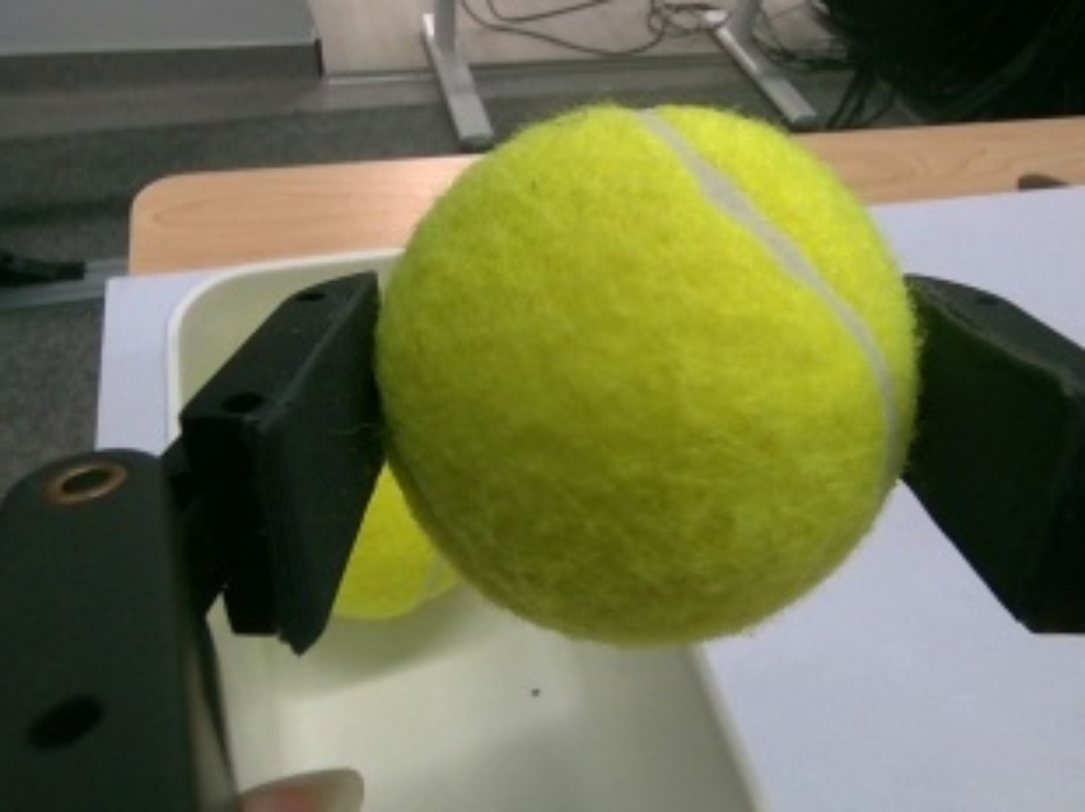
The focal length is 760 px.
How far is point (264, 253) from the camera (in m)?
0.369
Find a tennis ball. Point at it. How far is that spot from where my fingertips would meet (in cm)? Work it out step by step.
Where the fingertips would meet: at (620, 359), depth ≈ 10.8 cm
Tennis ball: at (645, 341), depth ≈ 6.2 cm
Forward = object depth − fingertip depth = 6.2 − 10.8 = -4.6 cm
Right of the fingertips ≈ 0.0 cm
Down from the fingertips ≈ 0.0 cm
Total distance = √(forward² + right² + down²) = √((-4.6)² + 0.0² + 0.0²) = 4.6 cm
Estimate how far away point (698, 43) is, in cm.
206.5
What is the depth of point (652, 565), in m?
0.068
